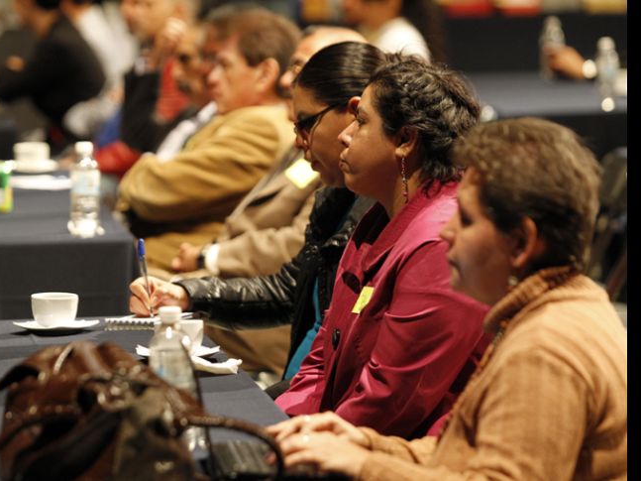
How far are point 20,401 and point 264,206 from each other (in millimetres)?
3333

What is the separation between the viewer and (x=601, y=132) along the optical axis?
10878 mm

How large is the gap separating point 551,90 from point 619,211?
6.50m

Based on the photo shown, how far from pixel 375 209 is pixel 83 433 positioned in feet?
5.74

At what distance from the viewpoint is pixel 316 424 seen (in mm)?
3027

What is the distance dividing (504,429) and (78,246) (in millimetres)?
3719

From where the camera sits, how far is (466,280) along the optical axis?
2.82 meters

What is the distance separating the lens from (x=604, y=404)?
263 centimetres

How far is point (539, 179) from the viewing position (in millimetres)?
2691

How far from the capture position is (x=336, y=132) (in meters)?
4.56

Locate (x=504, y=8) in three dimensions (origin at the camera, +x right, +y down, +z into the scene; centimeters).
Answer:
(168, -211, 1889)

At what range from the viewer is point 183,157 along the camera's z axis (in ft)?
22.6

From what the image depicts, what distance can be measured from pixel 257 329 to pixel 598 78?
7709 millimetres

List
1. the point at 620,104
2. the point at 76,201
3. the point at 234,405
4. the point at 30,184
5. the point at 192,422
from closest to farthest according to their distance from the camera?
the point at 192,422 < the point at 234,405 < the point at 76,201 < the point at 30,184 < the point at 620,104

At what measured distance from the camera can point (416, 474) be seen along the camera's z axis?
2743 mm

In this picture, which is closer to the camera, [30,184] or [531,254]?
[531,254]

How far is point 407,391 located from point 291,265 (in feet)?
5.69

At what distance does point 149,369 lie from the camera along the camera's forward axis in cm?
267

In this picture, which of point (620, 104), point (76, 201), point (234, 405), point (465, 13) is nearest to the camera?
point (234, 405)

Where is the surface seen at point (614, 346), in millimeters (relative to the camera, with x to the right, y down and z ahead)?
(379, 137, 2672)

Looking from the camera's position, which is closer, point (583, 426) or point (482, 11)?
point (583, 426)

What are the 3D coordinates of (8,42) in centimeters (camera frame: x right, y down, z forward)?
(-246, -156, 1629)

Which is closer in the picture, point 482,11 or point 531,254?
point 531,254
